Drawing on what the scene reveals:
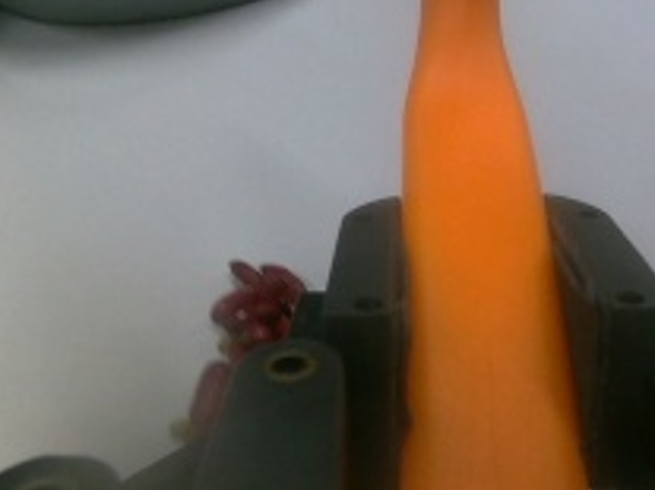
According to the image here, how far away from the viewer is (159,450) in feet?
0.545

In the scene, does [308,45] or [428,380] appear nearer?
[428,380]

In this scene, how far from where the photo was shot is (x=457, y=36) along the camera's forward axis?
9.1 centimetres

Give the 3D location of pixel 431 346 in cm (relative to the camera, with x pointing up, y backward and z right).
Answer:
(-1.2, -7.9, 1.2)

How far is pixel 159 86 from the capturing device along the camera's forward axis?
274mm

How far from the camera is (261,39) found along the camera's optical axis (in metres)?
0.293

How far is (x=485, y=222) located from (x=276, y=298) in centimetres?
11.5

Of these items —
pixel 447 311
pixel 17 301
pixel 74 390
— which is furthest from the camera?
pixel 17 301

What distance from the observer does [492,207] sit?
7.9 centimetres

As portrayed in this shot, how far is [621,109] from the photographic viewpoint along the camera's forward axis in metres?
0.237

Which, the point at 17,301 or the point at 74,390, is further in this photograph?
the point at 17,301

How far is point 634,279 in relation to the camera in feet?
0.241

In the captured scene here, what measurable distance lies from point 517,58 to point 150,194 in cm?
14.9

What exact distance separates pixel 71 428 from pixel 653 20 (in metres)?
0.265

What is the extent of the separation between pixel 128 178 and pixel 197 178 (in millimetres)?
24

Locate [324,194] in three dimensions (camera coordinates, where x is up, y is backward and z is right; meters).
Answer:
(0.016, -0.221, 0.000)

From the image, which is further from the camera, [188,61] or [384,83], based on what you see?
[188,61]

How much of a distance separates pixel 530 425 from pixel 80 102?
24.2 centimetres

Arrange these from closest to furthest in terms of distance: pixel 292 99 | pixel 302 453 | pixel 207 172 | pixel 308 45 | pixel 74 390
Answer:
pixel 302 453 < pixel 74 390 < pixel 207 172 < pixel 292 99 < pixel 308 45

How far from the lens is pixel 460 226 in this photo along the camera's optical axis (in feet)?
0.258

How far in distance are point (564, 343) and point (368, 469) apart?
2.7 centimetres

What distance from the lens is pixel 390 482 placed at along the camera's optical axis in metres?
0.077

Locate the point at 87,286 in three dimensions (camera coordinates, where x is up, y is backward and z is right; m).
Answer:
(-0.011, -0.205, -0.067)
